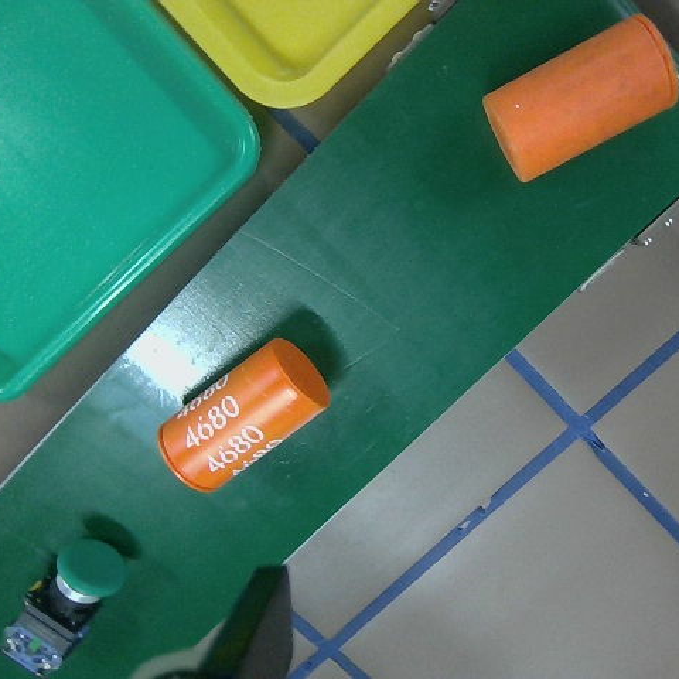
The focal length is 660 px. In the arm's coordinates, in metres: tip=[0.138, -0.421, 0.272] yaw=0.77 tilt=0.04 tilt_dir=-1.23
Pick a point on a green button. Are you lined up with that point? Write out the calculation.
Green button: pixel (89, 565)
Where the gripper would land: (465, 388)
Offset right in the image ≈ -0.220 m
Offset up in the image ≈ -0.099 m
Image right, in the arm's axes = (cos(yaw), sin(yaw)) = (cos(0.77), sin(0.77)) = (0.718, 0.696)
Image up, in the arm's axes = (-sin(yaw), cos(yaw)) = (-0.696, 0.718)
Move = offset right × image right + offset up × image up = -0.220 × (0.718, 0.696) + (-0.099) × (-0.696, 0.718) = (-0.089, -0.224) m
Goal = tip + move = (0.138, -0.421) + (-0.089, -0.224) = (0.049, -0.645) m
Distance to move = √((-0.089)² + (-0.224)²) = 0.241 m
Lined up (within 0.02 m)? 0.241 ≥ 0.02, so no
